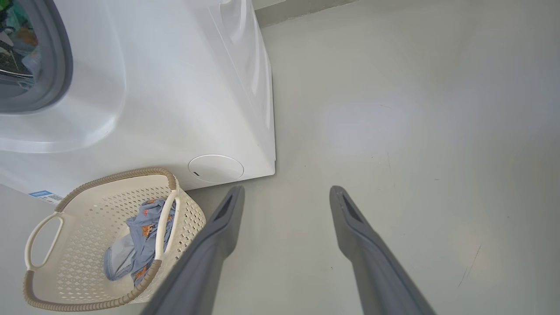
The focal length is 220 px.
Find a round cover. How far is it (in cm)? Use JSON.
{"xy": [215, 169], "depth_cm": 42.0}
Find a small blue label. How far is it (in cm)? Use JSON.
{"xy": [43, 195], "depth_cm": 47.7}
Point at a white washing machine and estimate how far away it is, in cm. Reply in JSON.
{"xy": [174, 87], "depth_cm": 26.4}
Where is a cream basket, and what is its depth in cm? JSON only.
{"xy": [110, 179], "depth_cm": 41.4}
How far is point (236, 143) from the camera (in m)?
0.359
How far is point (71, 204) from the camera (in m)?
0.412
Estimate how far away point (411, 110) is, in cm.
47.9
